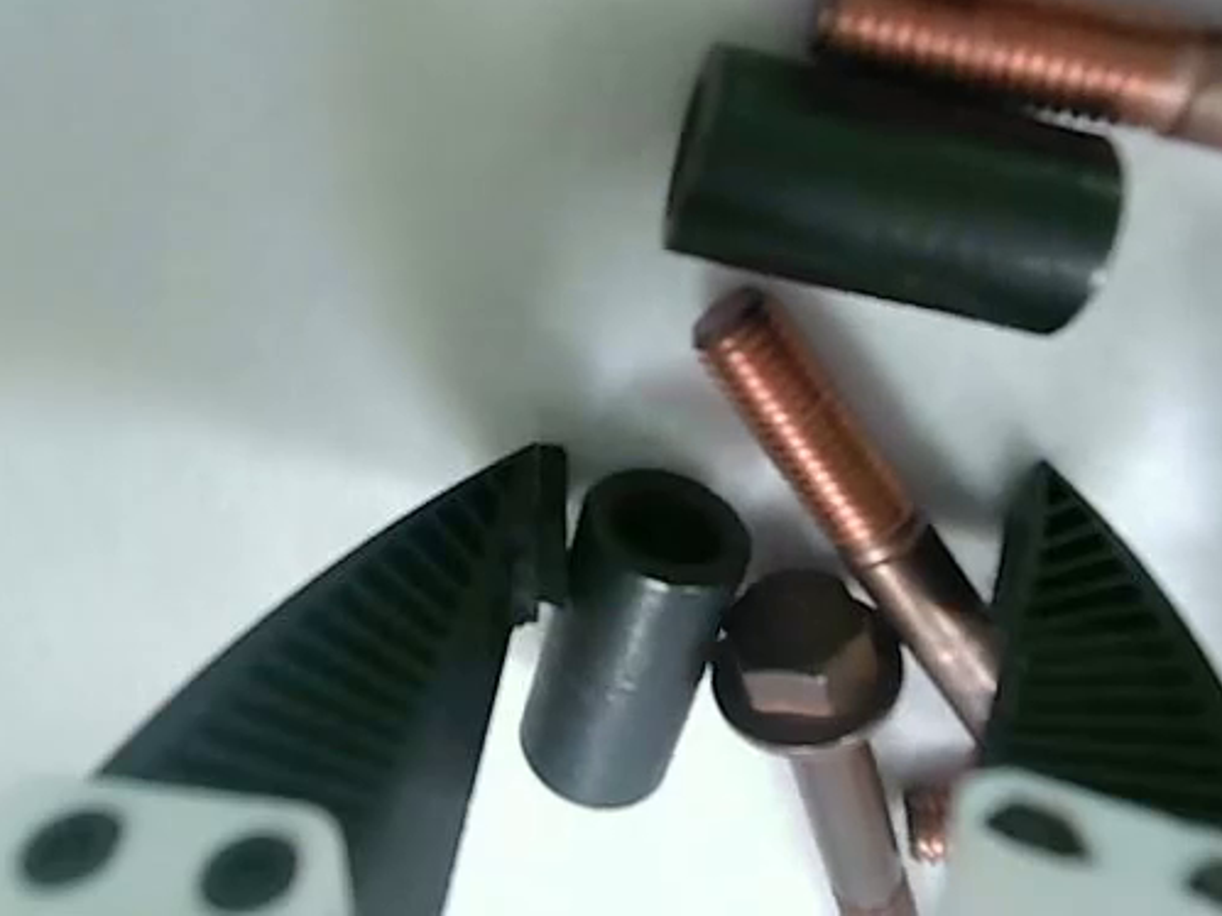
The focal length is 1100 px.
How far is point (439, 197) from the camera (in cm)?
11.9
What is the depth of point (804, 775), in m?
0.139
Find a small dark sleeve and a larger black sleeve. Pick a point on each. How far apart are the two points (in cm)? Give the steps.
Small dark sleeve: pixel (640, 635), depth: about 12.2 cm
Larger black sleeve: pixel (897, 192), depth: about 9.9 cm
Gap across the image: about 5.1 cm
Depth gap = 12.2 - 9.9 = 2.3 cm
Straight-line distance = sqrt(gap across the image^2 + depth gap^2) = sqrt(5.1^2 + 2.3^2) = 5.6 cm
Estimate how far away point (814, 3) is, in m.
0.104
